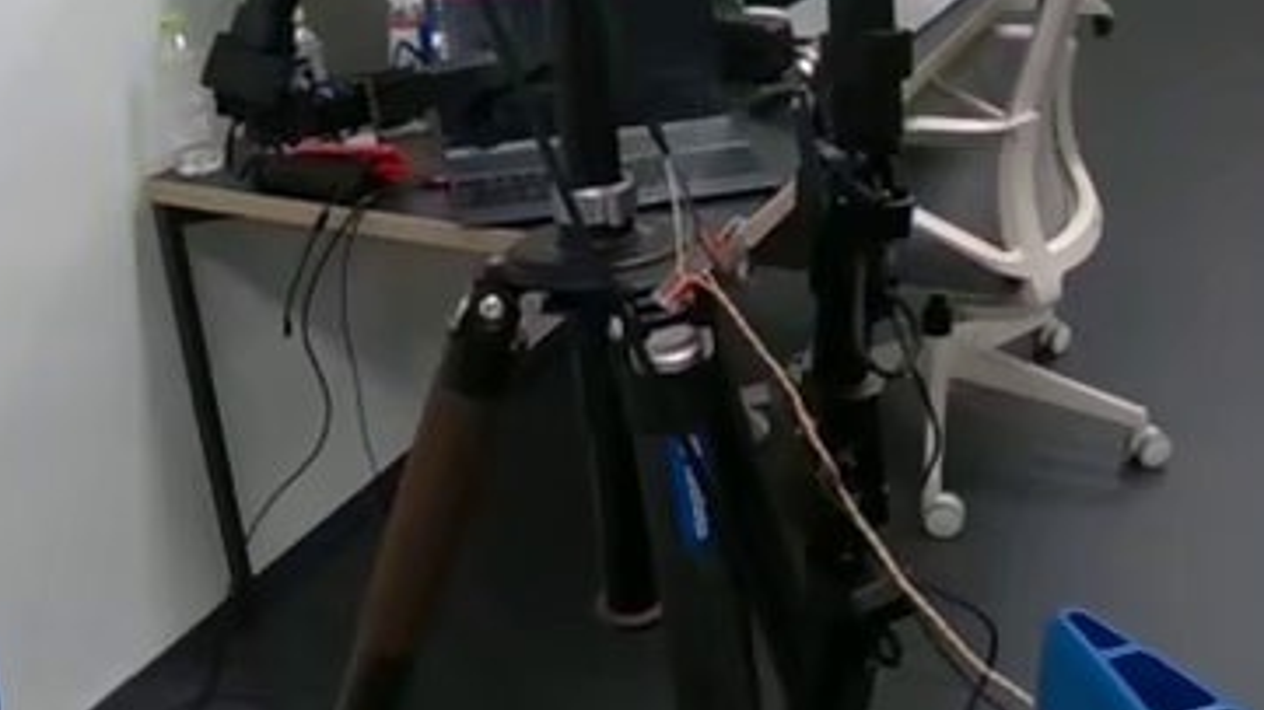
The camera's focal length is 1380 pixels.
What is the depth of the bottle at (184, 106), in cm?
176.5
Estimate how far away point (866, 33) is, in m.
0.605
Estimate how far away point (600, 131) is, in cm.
69.0
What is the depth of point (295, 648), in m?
1.951
